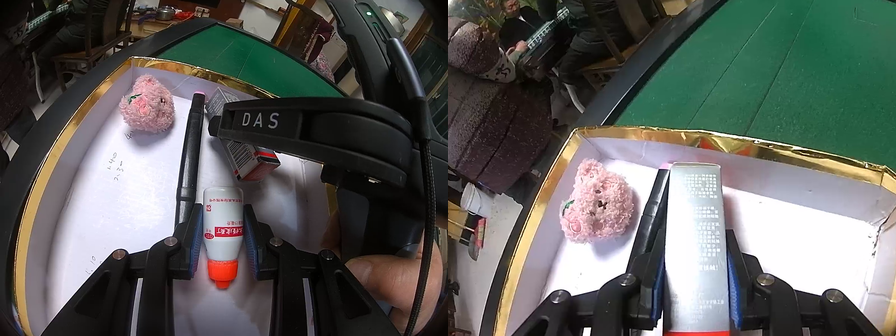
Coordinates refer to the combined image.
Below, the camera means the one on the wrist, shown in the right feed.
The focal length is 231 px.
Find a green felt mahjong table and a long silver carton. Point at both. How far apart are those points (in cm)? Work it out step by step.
Green felt mahjong table: pixel (811, 46), depth ≈ 17.8 cm
Long silver carton: pixel (695, 241), depth ≈ 9.9 cm
Gap in the image plane ≈ 19.2 cm
Depth gap = 17.8 − 9.9 = 7.9 cm
Straight-line distance = √(gap in the image plane² + depth gap²) = √(19.2² + 7.9²) = 20.8 cm
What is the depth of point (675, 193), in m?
0.11
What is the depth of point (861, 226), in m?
0.10
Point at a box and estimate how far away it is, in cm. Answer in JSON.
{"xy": [773, 151], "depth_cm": 10.5}
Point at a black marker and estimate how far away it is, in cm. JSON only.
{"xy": [654, 210], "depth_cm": 12.7}
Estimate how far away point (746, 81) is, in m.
0.18
